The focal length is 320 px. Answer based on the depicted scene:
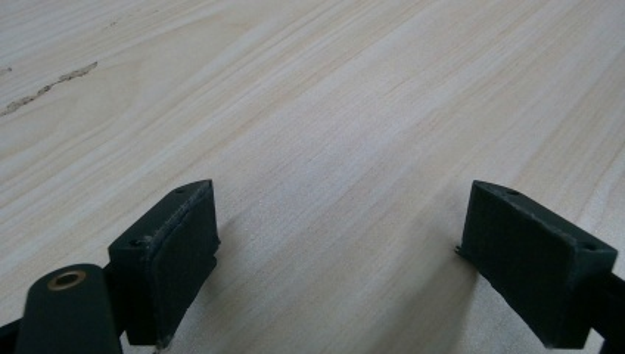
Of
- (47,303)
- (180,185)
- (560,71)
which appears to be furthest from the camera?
(560,71)

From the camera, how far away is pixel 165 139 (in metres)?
0.127

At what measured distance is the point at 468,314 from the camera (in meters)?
0.099

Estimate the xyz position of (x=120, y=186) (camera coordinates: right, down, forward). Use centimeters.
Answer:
(-7.1, 0.3, 11.8)

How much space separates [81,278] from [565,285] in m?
0.092

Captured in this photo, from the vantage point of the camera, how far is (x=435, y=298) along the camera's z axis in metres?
0.101

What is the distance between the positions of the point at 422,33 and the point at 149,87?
13.1 centimetres

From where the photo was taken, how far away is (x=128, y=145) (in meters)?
0.126

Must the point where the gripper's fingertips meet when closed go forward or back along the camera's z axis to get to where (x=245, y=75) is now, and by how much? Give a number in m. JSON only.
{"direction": "forward", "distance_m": 0.030}

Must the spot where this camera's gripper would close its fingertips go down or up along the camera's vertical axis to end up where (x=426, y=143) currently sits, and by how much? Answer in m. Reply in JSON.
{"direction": "up", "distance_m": 0.021}

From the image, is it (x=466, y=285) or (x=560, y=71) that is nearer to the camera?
(x=466, y=285)

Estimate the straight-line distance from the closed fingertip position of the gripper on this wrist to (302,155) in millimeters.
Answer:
24

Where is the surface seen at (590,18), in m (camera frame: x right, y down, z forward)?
(0.142, -0.081, 0.163)

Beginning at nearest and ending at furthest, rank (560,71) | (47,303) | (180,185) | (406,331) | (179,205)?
(47,303)
(179,205)
(406,331)
(180,185)
(560,71)

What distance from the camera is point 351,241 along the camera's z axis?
0.109 metres

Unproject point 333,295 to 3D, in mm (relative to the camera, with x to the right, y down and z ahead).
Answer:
(7, 38, 101)

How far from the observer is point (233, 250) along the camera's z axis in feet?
0.353

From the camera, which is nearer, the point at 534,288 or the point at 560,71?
the point at 534,288

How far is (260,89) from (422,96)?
0.232 ft

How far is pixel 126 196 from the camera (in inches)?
4.56

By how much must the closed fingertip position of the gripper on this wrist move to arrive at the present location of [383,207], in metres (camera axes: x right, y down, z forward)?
(0.016, 0.003, 0.002)

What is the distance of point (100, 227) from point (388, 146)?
10.9cm

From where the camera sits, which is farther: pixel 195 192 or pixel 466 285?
pixel 466 285

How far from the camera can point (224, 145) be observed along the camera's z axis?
12.6cm

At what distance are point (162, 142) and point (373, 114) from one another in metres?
0.086

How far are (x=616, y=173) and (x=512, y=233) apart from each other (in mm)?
87

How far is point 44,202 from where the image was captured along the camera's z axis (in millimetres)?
115
